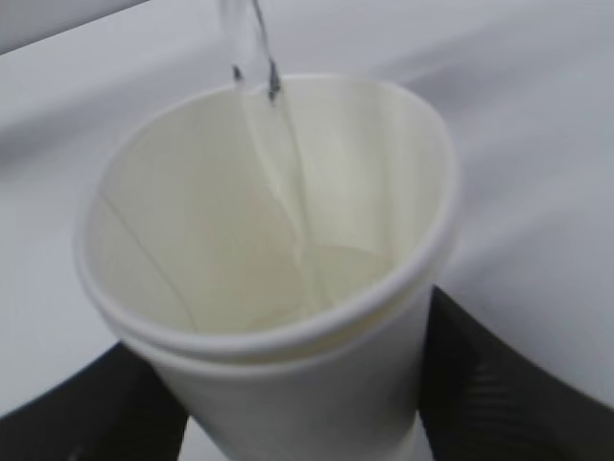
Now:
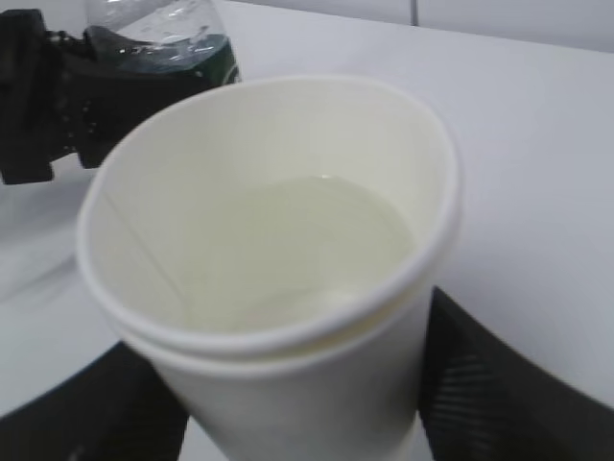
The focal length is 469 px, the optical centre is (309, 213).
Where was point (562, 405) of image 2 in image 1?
on the gripper
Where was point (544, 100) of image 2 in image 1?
out of view
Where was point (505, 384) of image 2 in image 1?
on the gripper
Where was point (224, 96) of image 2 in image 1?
moved
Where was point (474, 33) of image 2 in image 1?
out of view
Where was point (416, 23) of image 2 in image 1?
out of view
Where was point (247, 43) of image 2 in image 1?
out of view
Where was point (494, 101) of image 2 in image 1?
out of view
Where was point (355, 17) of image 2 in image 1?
out of view
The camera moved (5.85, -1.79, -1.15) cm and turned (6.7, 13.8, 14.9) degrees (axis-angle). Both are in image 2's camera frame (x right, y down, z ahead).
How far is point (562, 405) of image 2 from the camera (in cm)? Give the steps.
Same point in image 1: it moves with the camera, so can't triangulate
Estimated depth ≈ 6.9 cm
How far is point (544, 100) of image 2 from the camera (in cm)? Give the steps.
Same point in image 1: out of view, so can't triangulate
Estimated depth ≈ 28.4 cm
